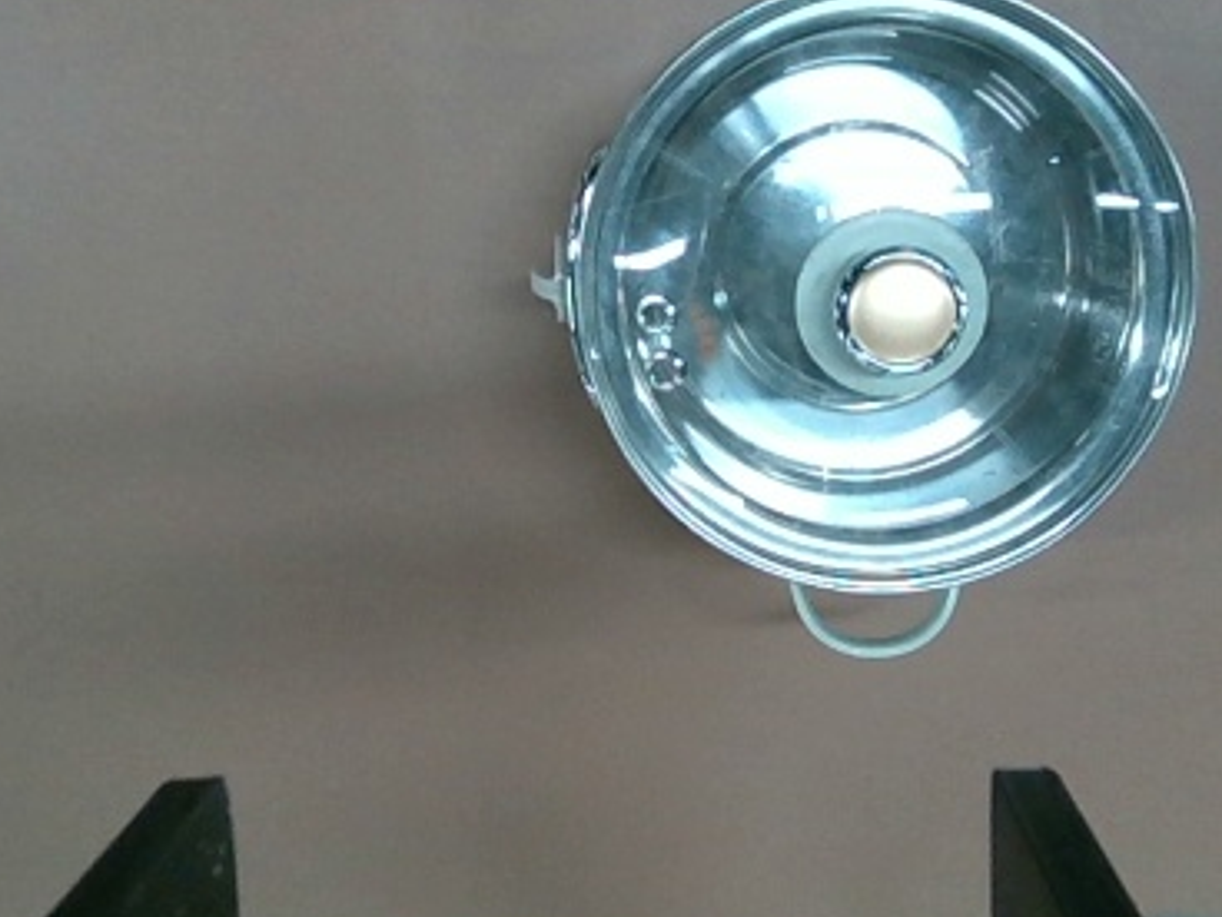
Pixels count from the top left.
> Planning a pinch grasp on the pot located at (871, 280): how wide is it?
~242 mm
